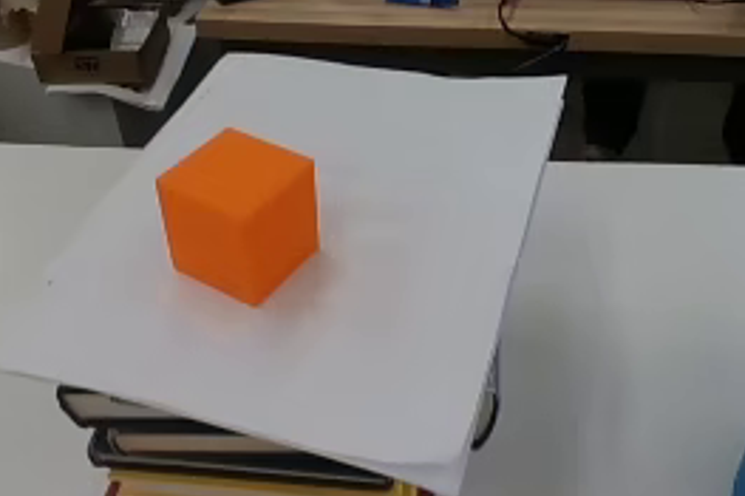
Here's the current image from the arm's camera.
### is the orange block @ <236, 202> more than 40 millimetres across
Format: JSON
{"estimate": true}

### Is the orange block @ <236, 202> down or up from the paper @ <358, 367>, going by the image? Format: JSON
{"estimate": "up"}

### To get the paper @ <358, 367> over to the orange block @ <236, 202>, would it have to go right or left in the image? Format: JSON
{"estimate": "left"}

